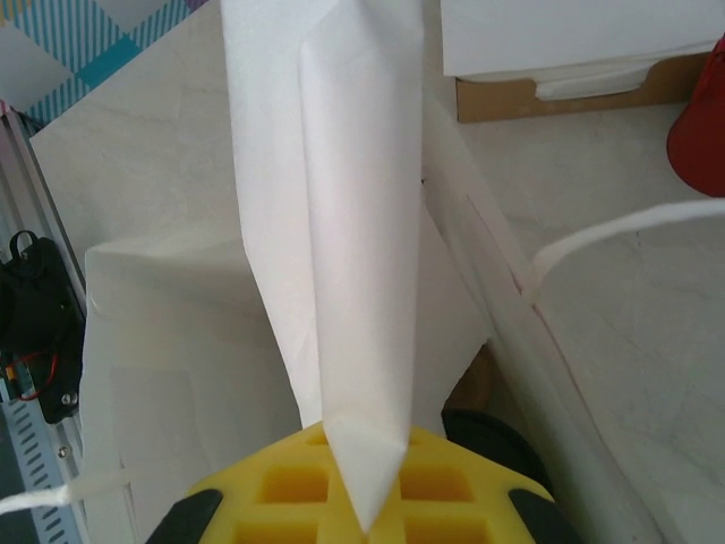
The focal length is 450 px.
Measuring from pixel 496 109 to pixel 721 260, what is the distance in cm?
20.9

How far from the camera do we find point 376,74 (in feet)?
0.203

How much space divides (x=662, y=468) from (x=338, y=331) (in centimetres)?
34.8

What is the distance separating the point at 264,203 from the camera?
10.7 cm

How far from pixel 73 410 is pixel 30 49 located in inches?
17.09

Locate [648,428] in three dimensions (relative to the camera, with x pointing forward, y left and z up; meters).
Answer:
(0.314, -0.207, -0.111)

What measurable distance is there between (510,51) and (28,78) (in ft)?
1.902

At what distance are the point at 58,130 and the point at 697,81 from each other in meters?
0.664

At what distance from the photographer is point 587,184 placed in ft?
1.214

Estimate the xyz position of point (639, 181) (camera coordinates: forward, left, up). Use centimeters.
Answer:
(36.0, -23.0, 7.5)

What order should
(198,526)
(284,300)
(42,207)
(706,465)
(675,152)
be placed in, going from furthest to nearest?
(42,207) → (675,152) → (706,465) → (284,300) → (198,526)

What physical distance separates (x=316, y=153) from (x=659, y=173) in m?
0.392

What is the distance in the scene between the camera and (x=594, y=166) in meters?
0.372

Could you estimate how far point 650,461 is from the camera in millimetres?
309

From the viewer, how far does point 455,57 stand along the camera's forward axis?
0.358 meters

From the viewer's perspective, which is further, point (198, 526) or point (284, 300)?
point (284, 300)

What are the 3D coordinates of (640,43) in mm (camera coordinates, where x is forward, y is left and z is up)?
(328, -211, 171)

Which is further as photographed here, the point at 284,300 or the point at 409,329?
the point at 284,300

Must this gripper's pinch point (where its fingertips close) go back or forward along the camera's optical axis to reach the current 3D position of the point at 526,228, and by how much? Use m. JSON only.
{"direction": "forward", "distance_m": 0.280}

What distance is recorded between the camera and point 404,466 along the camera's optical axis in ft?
0.229

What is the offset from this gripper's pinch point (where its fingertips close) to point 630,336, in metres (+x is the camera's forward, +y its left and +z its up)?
(0.240, -0.204, -0.012)

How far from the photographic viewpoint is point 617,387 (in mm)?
326

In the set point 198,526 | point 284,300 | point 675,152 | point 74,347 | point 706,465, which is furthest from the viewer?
point 74,347

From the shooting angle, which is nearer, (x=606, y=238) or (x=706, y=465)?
(x=706, y=465)

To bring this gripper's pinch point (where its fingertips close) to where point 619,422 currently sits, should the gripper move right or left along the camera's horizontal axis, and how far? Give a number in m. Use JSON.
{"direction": "right", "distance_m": 0.188}

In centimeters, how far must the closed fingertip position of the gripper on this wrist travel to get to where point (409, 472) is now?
2.4

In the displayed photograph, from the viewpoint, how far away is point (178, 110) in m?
0.503
